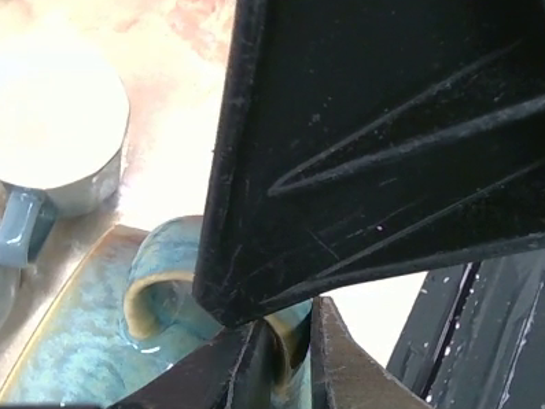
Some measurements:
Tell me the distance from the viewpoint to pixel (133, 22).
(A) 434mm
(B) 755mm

(A) 434mm

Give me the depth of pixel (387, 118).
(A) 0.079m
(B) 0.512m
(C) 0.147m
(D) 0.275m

(A) 0.079m

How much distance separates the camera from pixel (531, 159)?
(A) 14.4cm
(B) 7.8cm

(B) 7.8cm

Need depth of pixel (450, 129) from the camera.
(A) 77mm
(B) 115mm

(A) 77mm

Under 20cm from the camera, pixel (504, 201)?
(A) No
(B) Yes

(B) Yes

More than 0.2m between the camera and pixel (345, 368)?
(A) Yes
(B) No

(B) No

